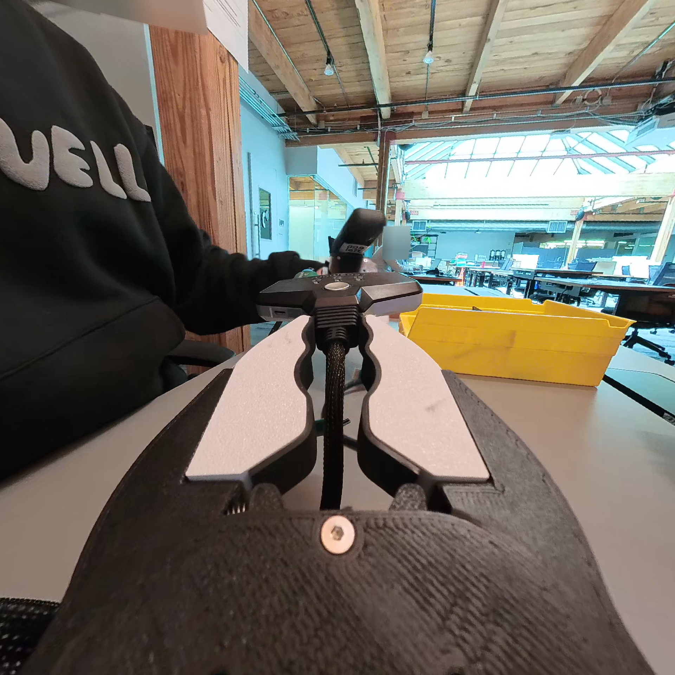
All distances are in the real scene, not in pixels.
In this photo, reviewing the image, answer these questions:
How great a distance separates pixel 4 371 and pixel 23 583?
5.19 inches

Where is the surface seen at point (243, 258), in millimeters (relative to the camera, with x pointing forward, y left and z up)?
(465, 154, 129)

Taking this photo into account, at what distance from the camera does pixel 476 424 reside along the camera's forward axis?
2.96 inches

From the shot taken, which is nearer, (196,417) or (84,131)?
(196,417)

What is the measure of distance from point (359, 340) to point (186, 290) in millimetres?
401

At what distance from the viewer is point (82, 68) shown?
0.939 feet

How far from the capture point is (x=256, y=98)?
3.827 m

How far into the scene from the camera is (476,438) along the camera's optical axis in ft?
0.234

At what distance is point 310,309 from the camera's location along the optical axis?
0.511 ft

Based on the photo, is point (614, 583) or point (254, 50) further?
point (254, 50)

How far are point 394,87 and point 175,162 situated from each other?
4.895m

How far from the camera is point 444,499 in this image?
0.198 feet

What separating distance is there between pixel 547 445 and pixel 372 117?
5864 mm

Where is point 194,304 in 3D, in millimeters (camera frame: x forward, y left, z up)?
(441, 222, 51)

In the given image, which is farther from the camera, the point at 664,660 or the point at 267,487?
the point at 664,660

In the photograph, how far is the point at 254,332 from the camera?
3001 millimetres

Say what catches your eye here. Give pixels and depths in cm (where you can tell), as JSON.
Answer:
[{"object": "black sweatshirt", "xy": [80, 255], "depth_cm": 25.6}, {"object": "grey bench", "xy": [547, 456]}, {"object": "yellow bin", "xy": [511, 339], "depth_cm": 40.9}, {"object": "wooden post", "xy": [197, 146], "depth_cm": 82.5}]

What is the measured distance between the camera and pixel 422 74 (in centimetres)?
395.4
